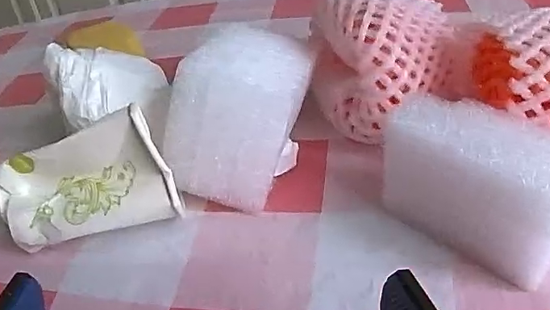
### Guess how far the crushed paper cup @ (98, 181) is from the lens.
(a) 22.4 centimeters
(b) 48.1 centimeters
(a)

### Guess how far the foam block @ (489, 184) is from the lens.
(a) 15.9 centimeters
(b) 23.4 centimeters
(a)

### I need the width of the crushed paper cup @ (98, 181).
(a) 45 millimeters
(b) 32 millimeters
(a)

